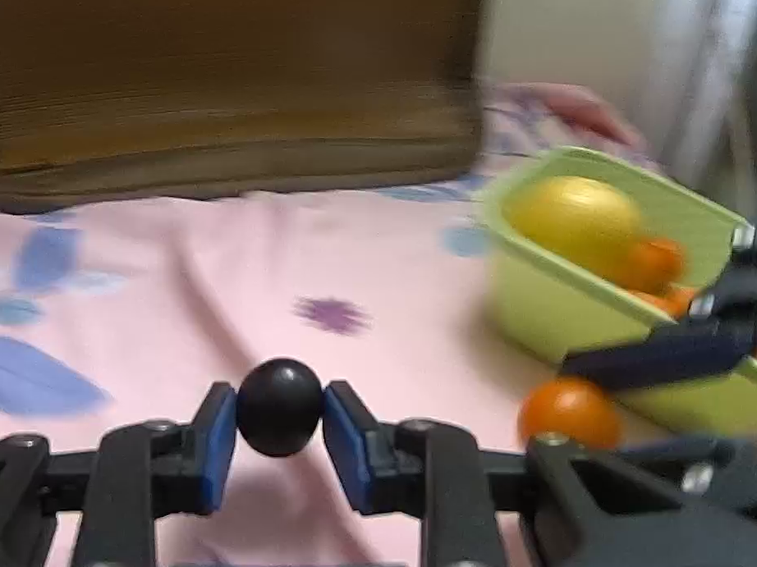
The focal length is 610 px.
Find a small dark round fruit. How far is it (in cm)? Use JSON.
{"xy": [277, 416], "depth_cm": 14.8}
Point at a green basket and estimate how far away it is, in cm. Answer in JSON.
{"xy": [560, 298], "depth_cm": 21.2}
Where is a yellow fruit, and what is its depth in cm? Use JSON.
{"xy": [573, 216], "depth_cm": 22.7}
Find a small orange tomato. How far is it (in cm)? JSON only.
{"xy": [569, 413], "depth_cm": 15.3}
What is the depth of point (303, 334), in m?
0.233
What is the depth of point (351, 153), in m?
0.377
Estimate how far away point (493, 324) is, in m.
0.256
